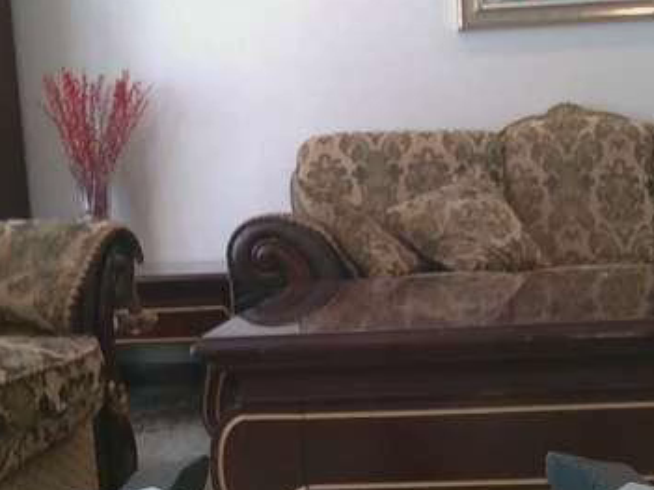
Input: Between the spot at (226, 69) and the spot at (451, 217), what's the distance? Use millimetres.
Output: 1173
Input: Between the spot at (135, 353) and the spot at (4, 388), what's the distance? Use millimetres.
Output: 1799
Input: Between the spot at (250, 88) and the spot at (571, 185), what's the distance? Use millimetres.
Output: 1297
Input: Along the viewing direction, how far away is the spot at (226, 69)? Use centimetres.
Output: 299.0
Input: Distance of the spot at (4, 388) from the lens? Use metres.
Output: 1.075
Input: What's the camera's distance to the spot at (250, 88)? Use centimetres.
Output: 298.4
